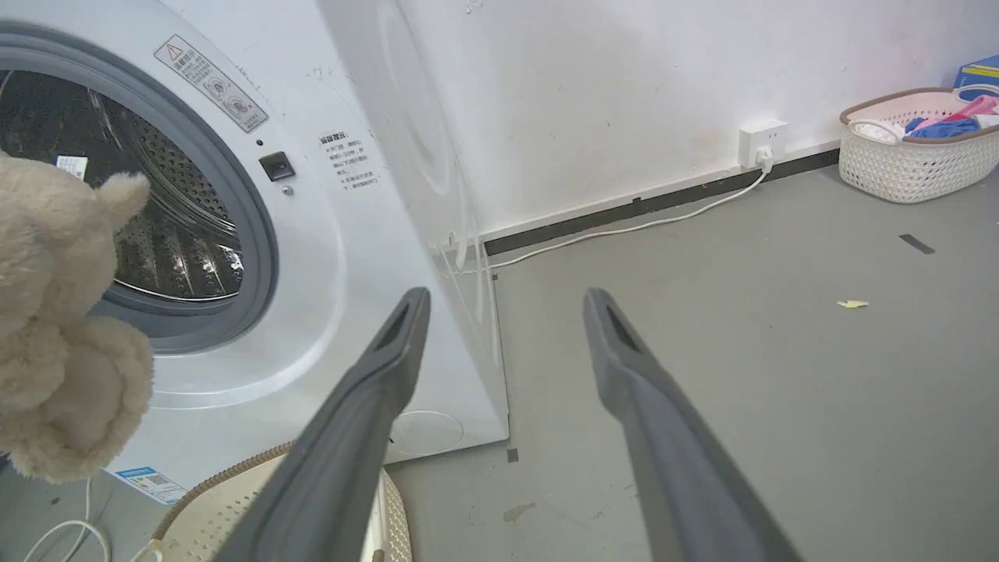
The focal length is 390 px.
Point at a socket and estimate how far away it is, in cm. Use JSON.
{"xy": [761, 135], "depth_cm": 87.8}
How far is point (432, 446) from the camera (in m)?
0.59
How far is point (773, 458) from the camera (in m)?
0.51
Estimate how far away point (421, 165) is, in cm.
45.4
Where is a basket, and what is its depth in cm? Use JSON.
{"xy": [907, 168], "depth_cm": 73.3}
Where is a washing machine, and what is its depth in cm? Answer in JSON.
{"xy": [265, 104], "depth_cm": 30.9}
